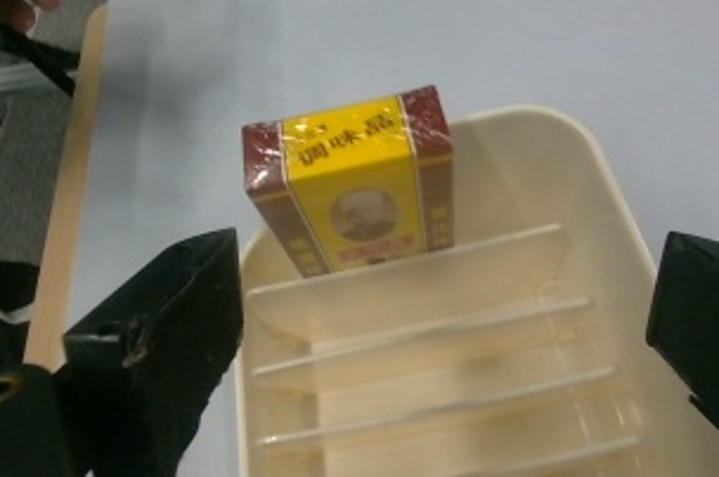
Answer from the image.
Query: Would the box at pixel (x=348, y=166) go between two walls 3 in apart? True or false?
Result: True.
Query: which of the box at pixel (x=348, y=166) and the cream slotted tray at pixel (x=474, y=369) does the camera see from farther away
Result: The cream slotted tray.
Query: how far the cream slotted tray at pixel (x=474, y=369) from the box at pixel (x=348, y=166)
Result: 0.132 m.
